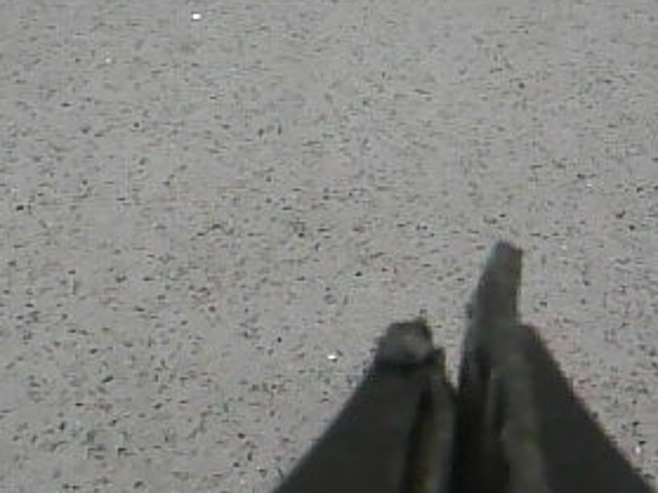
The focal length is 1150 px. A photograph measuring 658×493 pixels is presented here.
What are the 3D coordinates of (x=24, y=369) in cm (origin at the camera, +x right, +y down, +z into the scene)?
(-8.7, 3.5, 35.5)

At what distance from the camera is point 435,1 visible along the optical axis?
0.526 m

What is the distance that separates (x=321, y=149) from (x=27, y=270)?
0.112 m

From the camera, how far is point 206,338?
360 millimetres

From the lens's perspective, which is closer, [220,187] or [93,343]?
[93,343]

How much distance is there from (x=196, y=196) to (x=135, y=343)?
7.3 cm

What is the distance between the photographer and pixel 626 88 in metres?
0.460

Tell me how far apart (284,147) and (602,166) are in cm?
11.9

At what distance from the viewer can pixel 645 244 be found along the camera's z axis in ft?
1.258

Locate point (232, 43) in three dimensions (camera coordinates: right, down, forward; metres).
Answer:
(-0.042, -0.087, 0.501)

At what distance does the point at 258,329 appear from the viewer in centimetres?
36.2

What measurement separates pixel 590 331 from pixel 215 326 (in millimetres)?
115

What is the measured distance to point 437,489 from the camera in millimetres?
100

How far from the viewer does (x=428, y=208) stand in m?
0.404

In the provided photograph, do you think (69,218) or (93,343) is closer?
(93,343)

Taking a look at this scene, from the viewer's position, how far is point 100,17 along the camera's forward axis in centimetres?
52.2

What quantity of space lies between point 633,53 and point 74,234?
0.793ft

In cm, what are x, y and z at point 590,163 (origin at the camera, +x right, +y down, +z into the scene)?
(9.7, -3.0, 42.1)

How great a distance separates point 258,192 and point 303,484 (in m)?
0.331

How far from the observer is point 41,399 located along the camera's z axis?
13.57 inches
